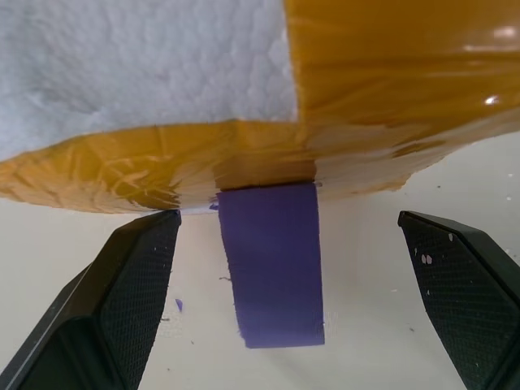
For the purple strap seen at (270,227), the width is 2.4 cm.
